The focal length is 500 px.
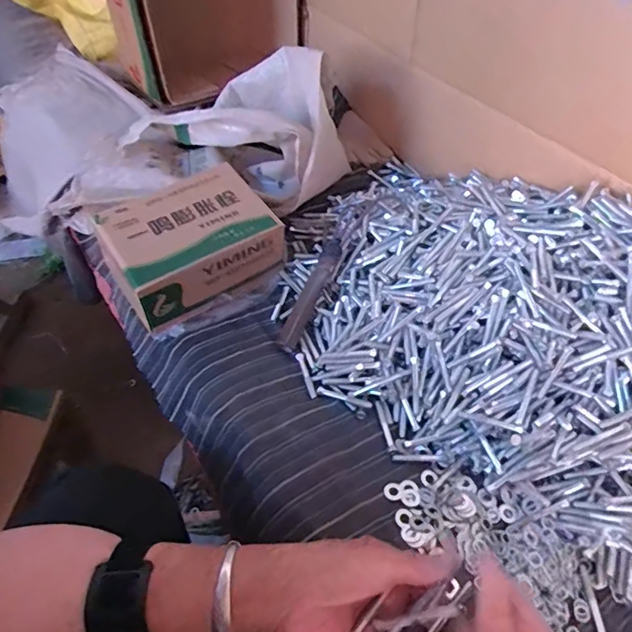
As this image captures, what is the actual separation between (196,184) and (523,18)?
504 mm

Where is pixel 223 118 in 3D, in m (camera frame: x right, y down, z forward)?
(-0.119, -0.255, 0.645)

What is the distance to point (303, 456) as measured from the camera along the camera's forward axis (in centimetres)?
45.4

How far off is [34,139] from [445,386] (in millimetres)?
841

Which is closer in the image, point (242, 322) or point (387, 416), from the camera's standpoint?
point (387, 416)

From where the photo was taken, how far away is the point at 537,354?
1.583 ft

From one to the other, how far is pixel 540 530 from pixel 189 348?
1.244 feet

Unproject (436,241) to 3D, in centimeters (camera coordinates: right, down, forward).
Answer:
(14.0, -8.7, 58.4)

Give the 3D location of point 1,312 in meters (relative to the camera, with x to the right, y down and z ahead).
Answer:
(-0.671, -0.008, 1.065)

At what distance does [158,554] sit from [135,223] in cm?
34.2

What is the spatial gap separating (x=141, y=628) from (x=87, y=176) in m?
0.54

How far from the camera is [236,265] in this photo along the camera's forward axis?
1.812 feet

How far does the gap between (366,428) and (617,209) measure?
0.35 metres

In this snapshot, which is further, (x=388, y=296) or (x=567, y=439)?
(x=388, y=296)

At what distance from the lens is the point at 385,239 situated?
0.60 metres

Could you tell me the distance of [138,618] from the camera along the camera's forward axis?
0.30 m

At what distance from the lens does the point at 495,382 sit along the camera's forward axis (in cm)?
49.1

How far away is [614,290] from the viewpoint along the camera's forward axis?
0.48 m

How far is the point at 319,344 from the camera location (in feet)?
1.83

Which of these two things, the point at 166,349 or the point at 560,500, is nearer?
the point at 560,500

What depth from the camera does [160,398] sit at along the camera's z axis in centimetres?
55.6

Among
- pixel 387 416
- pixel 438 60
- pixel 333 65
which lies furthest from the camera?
pixel 333 65

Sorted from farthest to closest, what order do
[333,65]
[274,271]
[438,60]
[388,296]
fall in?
[333,65] → [438,60] → [274,271] → [388,296]
